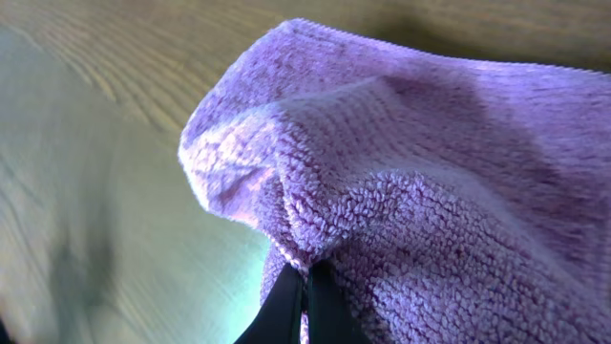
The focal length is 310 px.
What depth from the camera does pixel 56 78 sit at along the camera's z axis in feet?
1.374

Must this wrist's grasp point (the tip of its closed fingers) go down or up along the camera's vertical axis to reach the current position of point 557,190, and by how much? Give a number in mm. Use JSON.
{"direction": "up", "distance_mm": 26}

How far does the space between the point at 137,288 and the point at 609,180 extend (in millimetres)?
354

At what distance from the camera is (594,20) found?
14.6 centimetres

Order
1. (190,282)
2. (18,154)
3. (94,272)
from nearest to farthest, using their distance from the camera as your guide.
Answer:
1. (190,282)
2. (94,272)
3. (18,154)

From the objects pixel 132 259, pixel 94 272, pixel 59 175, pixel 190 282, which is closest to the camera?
pixel 190 282

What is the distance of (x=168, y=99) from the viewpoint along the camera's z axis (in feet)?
0.976

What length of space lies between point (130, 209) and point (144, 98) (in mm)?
114

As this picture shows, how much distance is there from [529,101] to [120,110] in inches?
14.28

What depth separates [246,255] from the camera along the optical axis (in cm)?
23.8

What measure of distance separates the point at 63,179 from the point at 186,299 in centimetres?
25.7

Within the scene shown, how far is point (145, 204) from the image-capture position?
303mm

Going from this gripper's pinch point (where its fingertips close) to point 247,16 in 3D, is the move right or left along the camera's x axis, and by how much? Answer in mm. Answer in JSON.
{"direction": "left", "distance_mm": 45}

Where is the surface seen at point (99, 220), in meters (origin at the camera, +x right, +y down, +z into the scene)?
(-0.225, 0.055, 0.341)

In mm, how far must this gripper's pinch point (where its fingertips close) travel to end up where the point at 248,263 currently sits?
152

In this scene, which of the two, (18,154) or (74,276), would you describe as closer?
(74,276)

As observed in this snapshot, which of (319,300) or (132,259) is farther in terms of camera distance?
(132,259)

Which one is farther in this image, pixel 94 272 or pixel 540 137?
pixel 94 272

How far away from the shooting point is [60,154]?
0.397 meters

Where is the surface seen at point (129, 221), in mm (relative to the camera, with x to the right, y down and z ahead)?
(-177, 52, 315)

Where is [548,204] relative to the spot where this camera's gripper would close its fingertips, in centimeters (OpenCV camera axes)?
(11.0, -2.0, 4.3)

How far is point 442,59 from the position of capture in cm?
16.6

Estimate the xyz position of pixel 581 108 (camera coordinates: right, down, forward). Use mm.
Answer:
(124, -28, 136)

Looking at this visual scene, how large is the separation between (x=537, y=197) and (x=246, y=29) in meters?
0.231

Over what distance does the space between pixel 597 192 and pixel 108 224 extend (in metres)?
0.395

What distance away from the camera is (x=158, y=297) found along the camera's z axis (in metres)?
0.285

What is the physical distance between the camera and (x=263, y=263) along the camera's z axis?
230 millimetres
